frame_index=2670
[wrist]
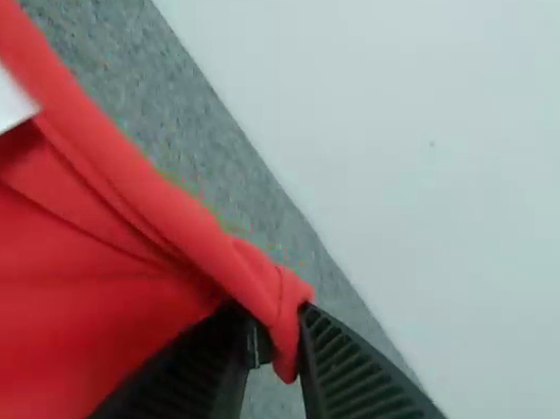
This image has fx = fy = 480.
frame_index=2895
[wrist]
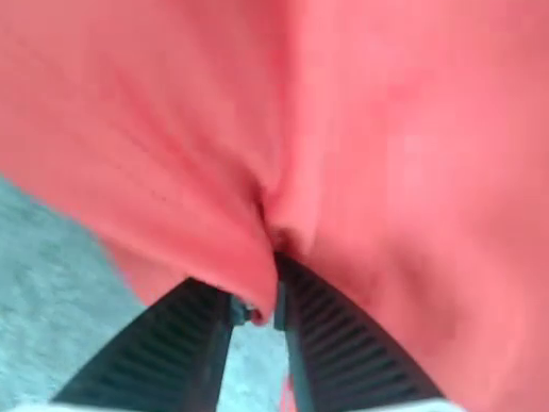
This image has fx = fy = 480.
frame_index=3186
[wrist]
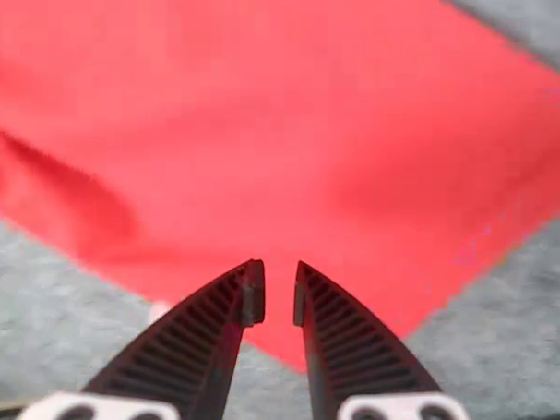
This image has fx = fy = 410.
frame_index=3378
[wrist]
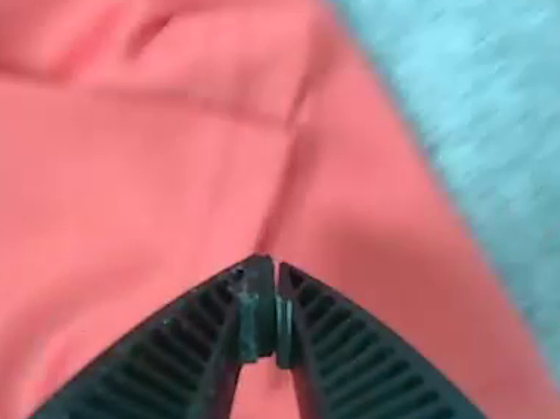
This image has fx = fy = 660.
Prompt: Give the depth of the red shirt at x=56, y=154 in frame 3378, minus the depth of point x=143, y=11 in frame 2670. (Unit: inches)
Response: -7.6 inches.

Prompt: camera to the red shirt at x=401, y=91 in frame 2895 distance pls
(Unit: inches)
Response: 4.3 inches.

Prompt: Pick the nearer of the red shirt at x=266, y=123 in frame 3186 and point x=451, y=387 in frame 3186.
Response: The red shirt at x=266, y=123 in frame 3186.

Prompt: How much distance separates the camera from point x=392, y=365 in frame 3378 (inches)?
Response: 4.0 inches.

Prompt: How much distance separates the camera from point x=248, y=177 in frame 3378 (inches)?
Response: 6.0 inches.

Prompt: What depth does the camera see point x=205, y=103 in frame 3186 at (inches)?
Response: 5.6 inches.

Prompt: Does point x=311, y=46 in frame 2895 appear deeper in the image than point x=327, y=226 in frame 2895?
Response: No.

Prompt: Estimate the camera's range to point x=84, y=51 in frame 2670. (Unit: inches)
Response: 11.6 inches.

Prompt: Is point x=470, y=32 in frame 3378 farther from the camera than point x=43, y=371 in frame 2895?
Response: No.

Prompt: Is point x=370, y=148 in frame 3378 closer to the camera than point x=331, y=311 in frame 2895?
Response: No.

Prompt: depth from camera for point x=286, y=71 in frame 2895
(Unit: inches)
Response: 4.2 inches.

